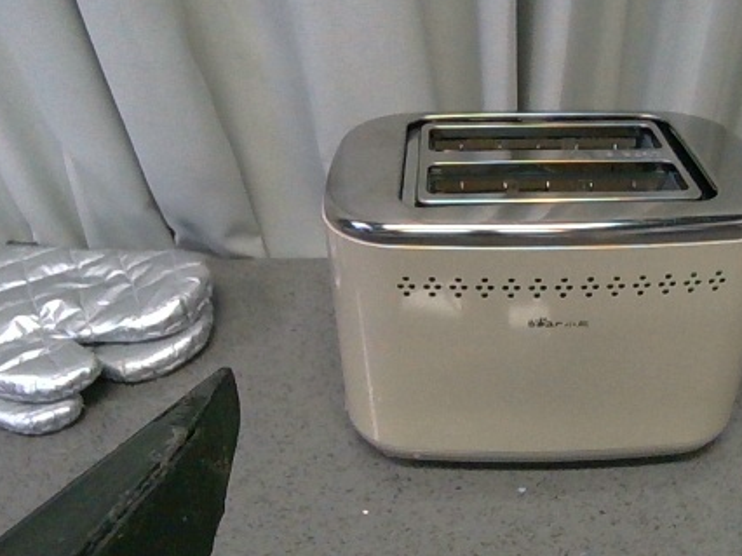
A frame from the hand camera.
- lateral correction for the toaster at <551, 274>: right
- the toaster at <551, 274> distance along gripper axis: 21 cm
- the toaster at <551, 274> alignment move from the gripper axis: 4 cm right; 12 cm down
